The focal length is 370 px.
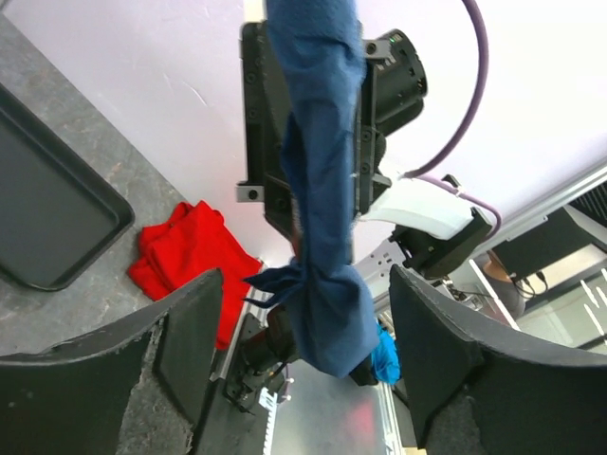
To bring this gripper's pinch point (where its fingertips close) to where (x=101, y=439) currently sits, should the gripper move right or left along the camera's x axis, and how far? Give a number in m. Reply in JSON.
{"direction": "left", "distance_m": 0.036}

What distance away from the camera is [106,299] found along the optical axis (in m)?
0.499

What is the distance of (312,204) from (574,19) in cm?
83.1

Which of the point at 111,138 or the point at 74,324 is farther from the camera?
the point at 111,138

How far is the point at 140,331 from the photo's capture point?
0.277 feet

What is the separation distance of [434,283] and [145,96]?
66.1cm

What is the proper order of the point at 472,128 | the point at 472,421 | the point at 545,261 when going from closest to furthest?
the point at 472,421
the point at 472,128
the point at 545,261

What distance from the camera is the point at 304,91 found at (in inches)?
4.30

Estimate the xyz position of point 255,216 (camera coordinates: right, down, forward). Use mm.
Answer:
(-125, -29, 876)

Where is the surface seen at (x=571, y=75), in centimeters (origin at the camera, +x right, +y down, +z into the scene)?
(51.7, -30.2, 72.3)

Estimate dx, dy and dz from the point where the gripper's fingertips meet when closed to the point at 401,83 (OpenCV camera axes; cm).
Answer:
(6.8, -12.2, 11.5)

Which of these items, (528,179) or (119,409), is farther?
(528,179)

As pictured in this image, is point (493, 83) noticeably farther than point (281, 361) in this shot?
Yes

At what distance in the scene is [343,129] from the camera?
112mm

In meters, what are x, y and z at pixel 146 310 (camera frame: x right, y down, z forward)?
(-0.044, 0.022, 0.100)

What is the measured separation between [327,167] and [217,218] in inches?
29.08

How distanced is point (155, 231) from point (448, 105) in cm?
61.7

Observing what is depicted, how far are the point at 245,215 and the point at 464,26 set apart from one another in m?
0.590

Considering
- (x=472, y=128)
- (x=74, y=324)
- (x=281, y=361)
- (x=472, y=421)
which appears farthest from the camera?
(x=472, y=128)

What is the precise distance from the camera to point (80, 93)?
2.378 ft

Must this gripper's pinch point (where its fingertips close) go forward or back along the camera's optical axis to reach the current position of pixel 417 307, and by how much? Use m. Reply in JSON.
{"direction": "back", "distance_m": 0.044}

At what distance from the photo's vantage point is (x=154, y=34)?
706mm

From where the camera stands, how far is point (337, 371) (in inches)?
6.47

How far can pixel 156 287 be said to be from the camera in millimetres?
569

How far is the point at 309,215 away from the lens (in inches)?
5.10

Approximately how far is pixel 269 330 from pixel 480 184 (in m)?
0.563

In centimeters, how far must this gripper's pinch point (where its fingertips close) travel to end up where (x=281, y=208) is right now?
5.9
